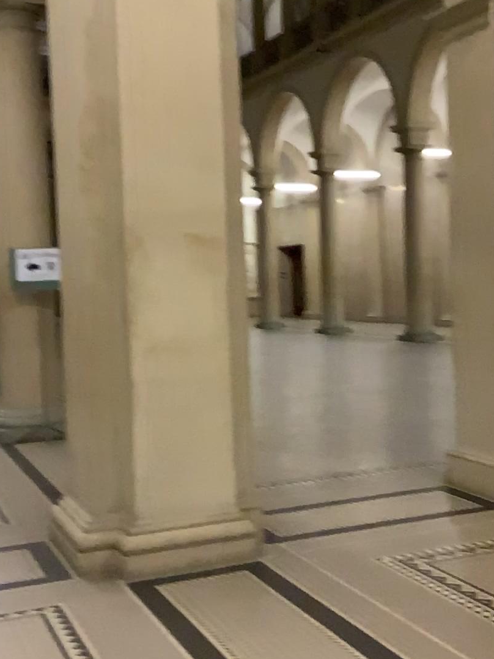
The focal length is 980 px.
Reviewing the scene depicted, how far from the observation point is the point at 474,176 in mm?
1728

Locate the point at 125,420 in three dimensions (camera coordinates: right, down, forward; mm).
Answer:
(-601, 449, 4926)

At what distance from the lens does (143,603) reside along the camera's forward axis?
4491 millimetres

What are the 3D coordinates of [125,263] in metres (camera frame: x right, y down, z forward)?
(-0.60, -0.33, 4.89)

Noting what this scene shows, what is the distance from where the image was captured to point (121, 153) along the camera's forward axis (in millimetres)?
4877

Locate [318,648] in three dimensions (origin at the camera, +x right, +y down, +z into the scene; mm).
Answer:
(281, 1247, 3859)

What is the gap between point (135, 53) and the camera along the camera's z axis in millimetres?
4913

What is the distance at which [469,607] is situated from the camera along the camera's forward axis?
424 centimetres

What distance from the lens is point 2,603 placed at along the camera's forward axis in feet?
15.0

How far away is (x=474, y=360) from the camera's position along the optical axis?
176 centimetres

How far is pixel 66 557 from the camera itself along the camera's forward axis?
4962 millimetres

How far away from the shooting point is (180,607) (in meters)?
4.41
